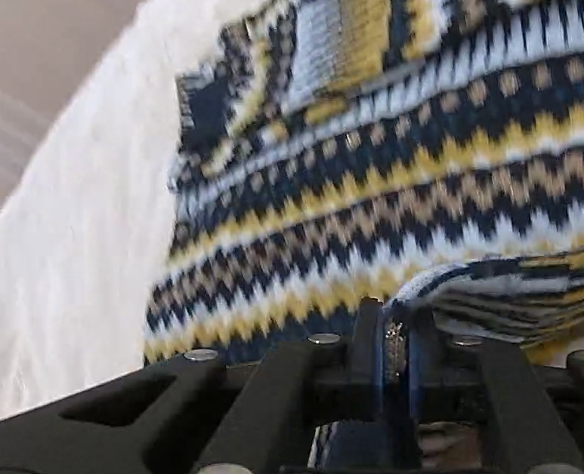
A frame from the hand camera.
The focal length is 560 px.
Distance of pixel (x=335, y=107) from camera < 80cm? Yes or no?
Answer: Yes
